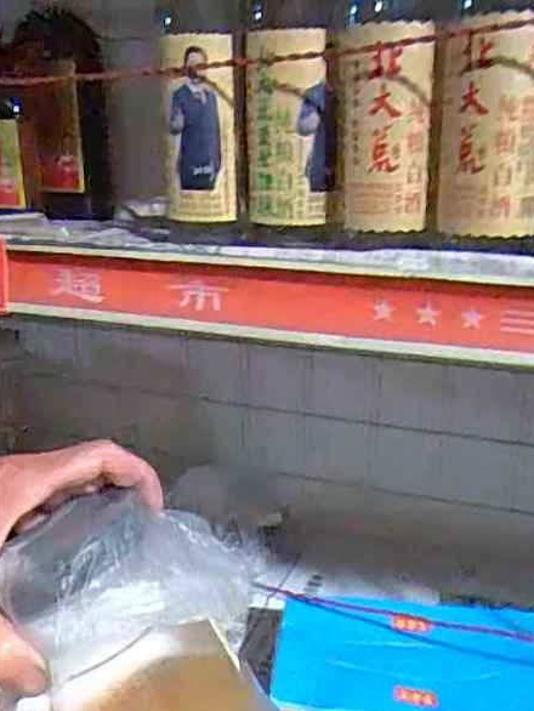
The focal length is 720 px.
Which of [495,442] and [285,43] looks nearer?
[285,43]

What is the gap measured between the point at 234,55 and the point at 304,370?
0.316 m

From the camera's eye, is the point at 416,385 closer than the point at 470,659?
No

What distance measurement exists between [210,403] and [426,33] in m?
0.439

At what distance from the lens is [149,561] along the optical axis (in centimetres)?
32.1

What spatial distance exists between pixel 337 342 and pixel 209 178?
21.1 cm

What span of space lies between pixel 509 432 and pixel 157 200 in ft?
1.300

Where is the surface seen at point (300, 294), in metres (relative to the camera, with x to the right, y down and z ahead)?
(0.016, -0.029, 0.349)

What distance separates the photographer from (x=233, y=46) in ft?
1.580

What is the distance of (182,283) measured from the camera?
0.371 meters

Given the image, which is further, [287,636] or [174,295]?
[287,636]

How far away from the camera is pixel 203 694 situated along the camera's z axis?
37.9 cm

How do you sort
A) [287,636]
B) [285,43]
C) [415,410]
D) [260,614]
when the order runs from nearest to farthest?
[285,43] → [287,636] → [260,614] → [415,410]

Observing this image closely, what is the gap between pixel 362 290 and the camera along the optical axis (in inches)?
13.30

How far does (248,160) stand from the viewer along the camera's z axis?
1.600 feet

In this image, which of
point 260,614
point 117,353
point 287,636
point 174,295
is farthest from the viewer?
point 117,353

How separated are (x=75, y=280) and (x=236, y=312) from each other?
92mm

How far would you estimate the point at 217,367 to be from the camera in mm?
744

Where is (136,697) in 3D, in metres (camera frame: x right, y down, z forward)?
(-0.070, 0.184, 0.379)

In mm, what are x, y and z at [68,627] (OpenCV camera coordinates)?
(-83, 114, 297)

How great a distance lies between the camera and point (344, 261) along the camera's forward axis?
0.339 metres

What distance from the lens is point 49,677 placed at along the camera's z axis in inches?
11.90

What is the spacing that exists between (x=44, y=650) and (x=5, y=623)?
20mm
